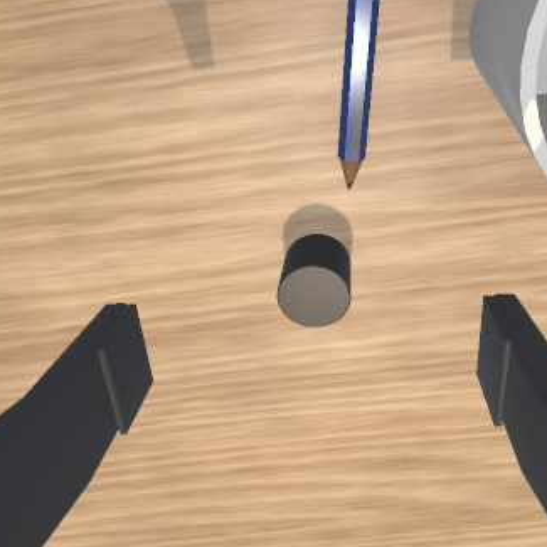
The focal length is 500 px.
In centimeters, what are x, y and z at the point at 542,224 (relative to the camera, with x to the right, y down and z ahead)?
(11.2, -2.0, 19.6)

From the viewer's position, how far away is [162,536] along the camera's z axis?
12.75 inches

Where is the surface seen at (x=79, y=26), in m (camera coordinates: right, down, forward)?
(-0.069, -0.089, 0.182)

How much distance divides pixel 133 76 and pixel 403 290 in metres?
0.140

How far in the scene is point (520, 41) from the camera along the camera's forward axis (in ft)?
0.283

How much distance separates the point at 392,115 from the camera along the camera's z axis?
0.182m

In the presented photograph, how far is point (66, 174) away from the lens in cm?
21.3

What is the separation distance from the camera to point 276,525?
1.015 feet

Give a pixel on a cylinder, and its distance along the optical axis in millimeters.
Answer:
(315, 281), 192 millimeters

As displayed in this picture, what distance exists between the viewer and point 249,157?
0.651 ft

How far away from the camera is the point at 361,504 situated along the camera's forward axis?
29.3 cm

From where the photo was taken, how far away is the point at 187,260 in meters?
0.226
